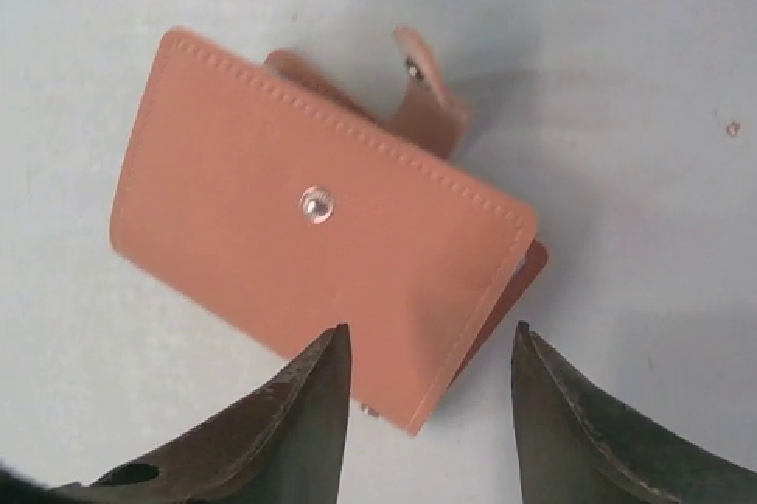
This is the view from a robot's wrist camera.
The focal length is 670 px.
Give me the range from the camera to the small metal snap at pixel (317, 201). Answer: About 17.1 cm.
Can you see if the small metal snap at pixel (317, 201) is left of the fingertips? Return a boolean. Answer: True
